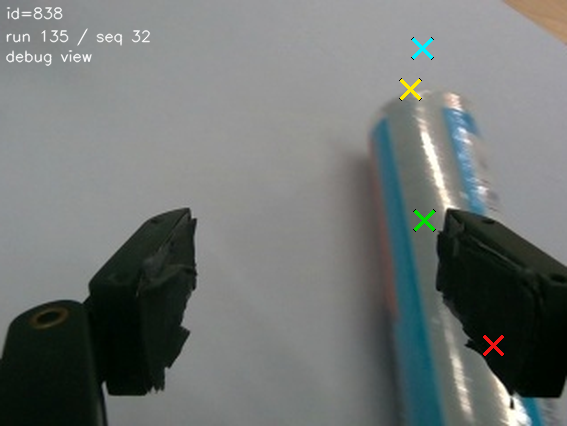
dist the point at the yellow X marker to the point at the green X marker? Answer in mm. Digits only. 137
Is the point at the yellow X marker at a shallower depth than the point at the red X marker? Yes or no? No
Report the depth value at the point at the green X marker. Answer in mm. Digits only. 179
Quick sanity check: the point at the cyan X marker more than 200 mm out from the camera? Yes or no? Yes
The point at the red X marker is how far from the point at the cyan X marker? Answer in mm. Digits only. 275
